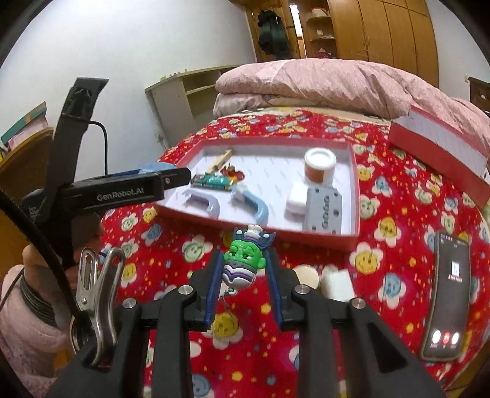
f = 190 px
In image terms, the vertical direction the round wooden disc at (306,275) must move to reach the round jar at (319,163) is up.
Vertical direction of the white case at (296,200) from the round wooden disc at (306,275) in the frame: up
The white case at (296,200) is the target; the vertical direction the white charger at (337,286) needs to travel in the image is up.
